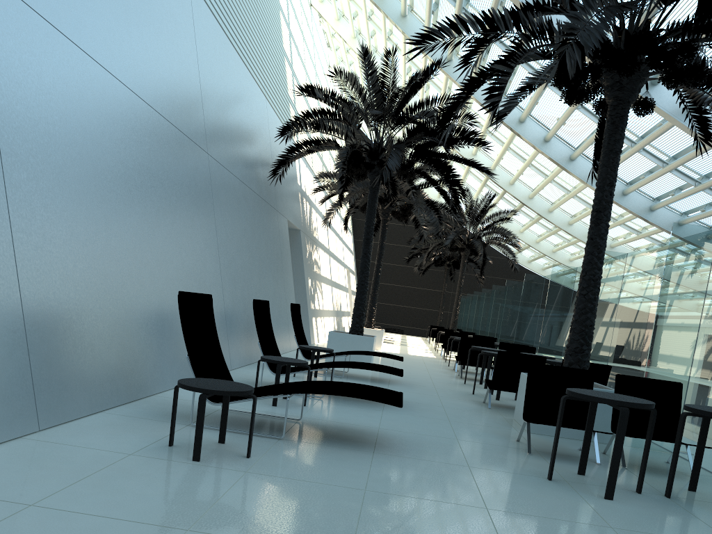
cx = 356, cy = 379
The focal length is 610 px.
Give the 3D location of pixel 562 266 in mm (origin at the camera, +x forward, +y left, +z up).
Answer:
(12538, -4278, 2340)

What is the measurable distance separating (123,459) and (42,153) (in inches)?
103

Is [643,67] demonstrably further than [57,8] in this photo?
Yes

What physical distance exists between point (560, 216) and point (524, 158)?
390 centimetres

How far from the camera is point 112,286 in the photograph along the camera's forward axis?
579cm

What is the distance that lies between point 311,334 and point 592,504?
13.7 metres

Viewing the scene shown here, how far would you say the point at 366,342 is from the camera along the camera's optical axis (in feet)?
42.8

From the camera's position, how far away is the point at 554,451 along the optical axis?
5.03 meters

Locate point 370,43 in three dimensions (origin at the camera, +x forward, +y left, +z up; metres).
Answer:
(23.26, -0.55, 12.91)

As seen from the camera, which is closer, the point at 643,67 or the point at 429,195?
the point at 643,67

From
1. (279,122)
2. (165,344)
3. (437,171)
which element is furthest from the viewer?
(279,122)

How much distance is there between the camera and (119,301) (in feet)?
19.4

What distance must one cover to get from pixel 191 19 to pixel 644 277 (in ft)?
25.0

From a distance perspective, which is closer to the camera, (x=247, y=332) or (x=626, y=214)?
(x=247, y=332)

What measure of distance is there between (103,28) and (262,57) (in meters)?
8.79

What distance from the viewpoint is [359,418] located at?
6.78m

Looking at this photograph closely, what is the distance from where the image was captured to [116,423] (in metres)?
5.03

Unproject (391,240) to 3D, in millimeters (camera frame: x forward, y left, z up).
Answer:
(37496, -2215, 8591)

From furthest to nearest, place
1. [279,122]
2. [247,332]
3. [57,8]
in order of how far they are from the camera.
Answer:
1. [279,122]
2. [247,332]
3. [57,8]

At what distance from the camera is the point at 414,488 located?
14.1 feet

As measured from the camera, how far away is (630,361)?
351 inches

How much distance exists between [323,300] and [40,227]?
16.5 meters

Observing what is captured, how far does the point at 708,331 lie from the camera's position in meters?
6.79
